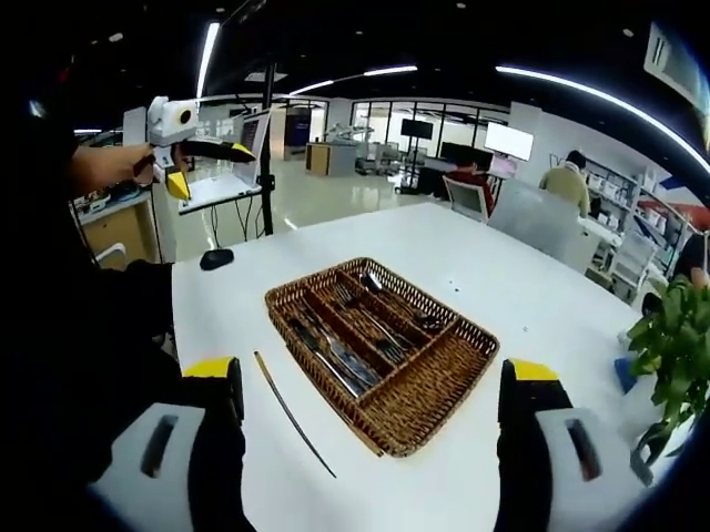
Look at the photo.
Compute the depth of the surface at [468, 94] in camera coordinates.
About 448.9 centimeters.
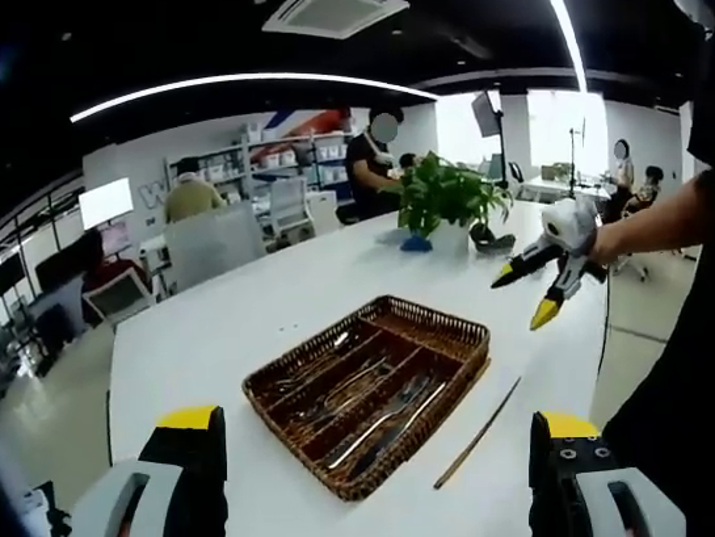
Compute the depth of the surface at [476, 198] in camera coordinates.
About 71.8 centimeters.
